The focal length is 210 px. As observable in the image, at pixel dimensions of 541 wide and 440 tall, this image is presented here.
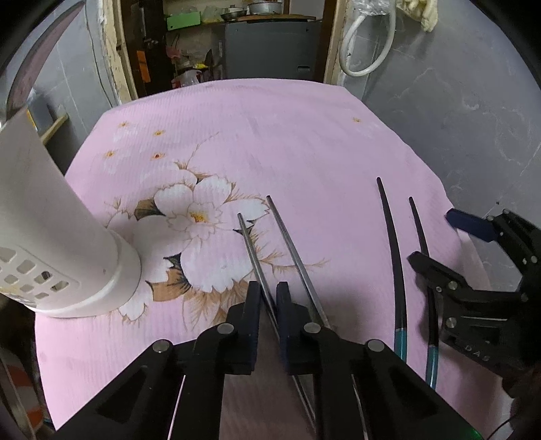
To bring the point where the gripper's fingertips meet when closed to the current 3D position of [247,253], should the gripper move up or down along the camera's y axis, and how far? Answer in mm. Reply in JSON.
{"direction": "up", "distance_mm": 24}

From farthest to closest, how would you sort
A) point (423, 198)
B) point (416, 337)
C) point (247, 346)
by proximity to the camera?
point (423, 198) → point (416, 337) → point (247, 346)

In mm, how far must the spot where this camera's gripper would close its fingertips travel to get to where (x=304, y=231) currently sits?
50

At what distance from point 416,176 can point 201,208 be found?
237 mm

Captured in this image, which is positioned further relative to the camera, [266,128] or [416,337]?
[266,128]

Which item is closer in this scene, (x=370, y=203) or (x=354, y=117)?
(x=370, y=203)

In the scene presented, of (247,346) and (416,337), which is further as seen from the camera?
(416,337)

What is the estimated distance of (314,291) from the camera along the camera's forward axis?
0.126m

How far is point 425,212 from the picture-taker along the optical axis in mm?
166

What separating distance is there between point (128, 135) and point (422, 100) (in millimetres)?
674

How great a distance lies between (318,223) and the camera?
0.497 ft

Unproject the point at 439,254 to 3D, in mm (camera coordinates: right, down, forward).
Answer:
(158, 17, 143)

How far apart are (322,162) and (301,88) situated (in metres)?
0.199

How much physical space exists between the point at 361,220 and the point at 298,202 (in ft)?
0.175

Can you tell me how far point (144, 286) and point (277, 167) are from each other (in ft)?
0.476

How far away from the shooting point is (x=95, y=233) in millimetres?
86

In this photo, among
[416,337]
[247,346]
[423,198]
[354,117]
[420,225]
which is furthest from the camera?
[354,117]

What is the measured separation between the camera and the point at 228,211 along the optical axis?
0.151 meters

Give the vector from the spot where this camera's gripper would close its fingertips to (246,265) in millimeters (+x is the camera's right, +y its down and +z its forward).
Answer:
(-13, -16, 2)

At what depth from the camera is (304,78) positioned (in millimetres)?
836

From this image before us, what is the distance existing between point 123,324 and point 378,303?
0.569 feet

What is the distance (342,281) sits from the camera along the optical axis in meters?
0.130

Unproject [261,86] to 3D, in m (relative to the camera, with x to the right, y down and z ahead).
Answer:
(-0.010, -0.239, 0.270)

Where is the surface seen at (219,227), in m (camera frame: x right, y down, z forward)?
(-0.034, -0.006, 0.144)

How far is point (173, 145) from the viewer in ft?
0.618

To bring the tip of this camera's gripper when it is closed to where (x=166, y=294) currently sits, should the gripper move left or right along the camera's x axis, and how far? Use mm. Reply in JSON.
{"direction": "left", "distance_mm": 65}

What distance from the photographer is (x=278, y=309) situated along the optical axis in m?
0.096
